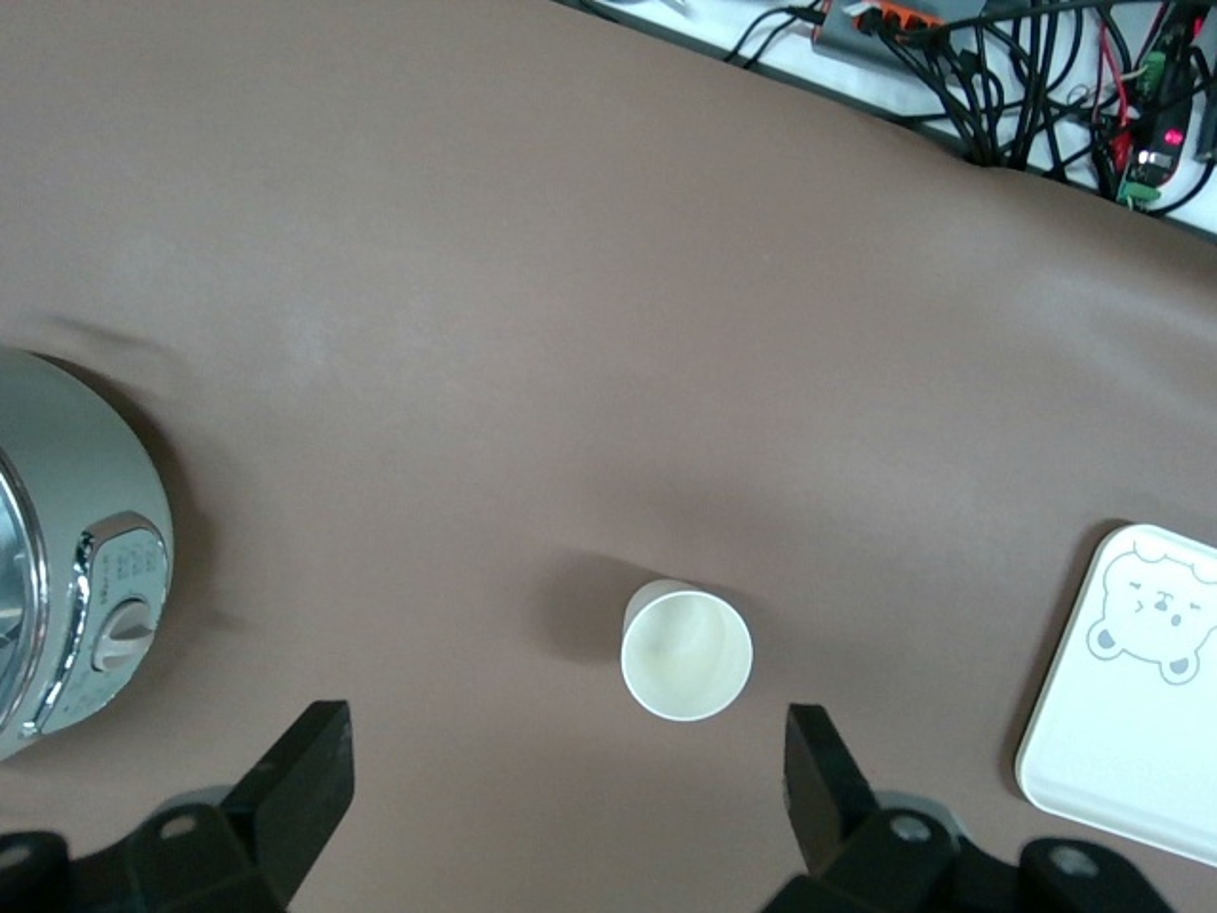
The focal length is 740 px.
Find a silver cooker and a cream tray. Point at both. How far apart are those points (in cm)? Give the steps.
Silver cooker: pixel (67, 554), depth ≈ 36.3 cm
Cream tray: pixel (1134, 733), depth ≈ 54.4 cm
Difference in the image plane ≈ 67.7 cm
Depth difference = 54.4 − 36.3 = 18.1 cm
Straight-line distance = √(difference in the image plane² + depth difference²) = √(67.7² + 18.1²) = 70.1 cm
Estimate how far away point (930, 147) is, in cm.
51.0
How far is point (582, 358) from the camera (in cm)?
49.7
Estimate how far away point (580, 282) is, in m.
0.494
